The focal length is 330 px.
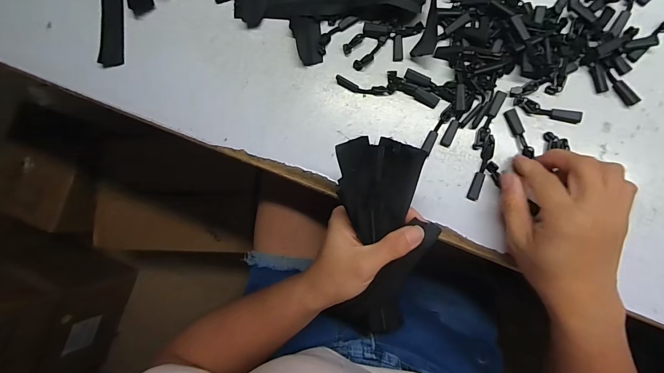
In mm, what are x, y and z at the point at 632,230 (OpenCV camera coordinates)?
(251, 37, 279)

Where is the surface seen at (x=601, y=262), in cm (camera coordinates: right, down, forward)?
(18.9, 5.4, 23.4)

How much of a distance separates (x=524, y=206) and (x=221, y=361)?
0.946 feet

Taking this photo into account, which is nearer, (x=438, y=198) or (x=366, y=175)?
(x=366, y=175)

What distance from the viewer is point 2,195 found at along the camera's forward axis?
878 millimetres

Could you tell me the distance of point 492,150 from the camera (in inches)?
11.63

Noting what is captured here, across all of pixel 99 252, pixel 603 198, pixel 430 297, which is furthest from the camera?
pixel 99 252

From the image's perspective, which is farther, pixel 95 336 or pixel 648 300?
pixel 95 336

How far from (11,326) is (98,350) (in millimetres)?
331

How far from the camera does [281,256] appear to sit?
0.429 m

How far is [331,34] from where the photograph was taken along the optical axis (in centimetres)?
32.8

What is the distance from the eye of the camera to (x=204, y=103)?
1.123 ft

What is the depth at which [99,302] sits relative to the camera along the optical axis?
103.4 cm

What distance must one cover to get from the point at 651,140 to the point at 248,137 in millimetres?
355

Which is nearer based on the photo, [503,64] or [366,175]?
[366,175]

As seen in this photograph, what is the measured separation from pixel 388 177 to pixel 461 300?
27.5 cm

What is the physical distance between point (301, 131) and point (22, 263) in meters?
0.926

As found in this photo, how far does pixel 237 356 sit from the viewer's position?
0.301m

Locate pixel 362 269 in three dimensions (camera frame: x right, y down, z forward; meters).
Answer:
(0.023, 0.063, 0.254)

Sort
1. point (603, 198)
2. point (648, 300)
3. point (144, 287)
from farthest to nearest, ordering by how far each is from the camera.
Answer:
point (144, 287) → point (648, 300) → point (603, 198)

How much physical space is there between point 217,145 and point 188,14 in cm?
14.9

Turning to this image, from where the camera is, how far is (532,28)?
0.285 m

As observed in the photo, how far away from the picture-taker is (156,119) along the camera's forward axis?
0.353 meters
